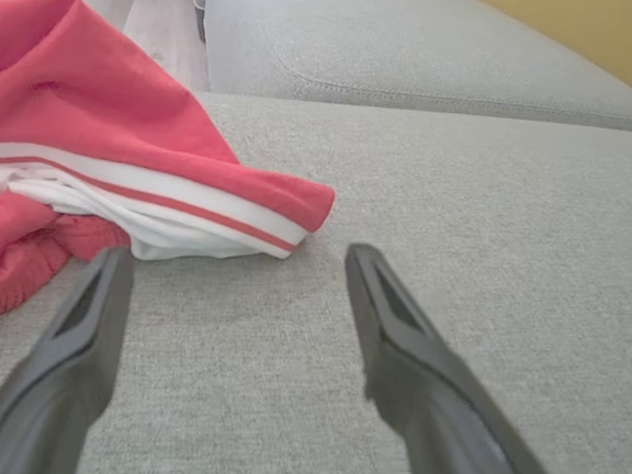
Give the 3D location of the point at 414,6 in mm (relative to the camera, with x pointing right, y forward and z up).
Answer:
(156, 879, 372)

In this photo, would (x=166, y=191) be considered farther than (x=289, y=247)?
No

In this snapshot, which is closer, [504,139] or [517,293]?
[517,293]

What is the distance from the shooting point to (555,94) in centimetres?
70.1

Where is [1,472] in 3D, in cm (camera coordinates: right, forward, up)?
(-3.6, 5.7, -2.7)

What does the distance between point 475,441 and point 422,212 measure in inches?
9.29

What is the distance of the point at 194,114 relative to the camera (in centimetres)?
22.5

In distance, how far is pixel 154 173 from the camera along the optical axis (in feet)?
0.63

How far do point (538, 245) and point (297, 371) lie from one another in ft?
0.53

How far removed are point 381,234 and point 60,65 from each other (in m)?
0.17

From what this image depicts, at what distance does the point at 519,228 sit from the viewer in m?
0.31

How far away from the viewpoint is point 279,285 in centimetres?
22.9

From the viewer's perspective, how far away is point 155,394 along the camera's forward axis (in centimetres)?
17.6

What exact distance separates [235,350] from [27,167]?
0.350ft

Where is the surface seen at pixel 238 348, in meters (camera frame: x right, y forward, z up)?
(-0.029, 0.198, -0.041)

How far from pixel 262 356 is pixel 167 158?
8.1 cm

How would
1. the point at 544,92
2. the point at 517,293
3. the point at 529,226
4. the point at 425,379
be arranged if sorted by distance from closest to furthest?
the point at 425,379 → the point at 517,293 → the point at 529,226 → the point at 544,92

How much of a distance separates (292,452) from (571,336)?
0.454ft

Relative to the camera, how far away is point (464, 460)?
0.07 m

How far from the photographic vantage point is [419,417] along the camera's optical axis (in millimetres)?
80

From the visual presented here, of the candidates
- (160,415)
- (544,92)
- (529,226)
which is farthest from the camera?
(544,92)

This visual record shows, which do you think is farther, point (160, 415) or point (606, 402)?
point (606, 402)

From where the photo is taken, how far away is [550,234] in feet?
1.01
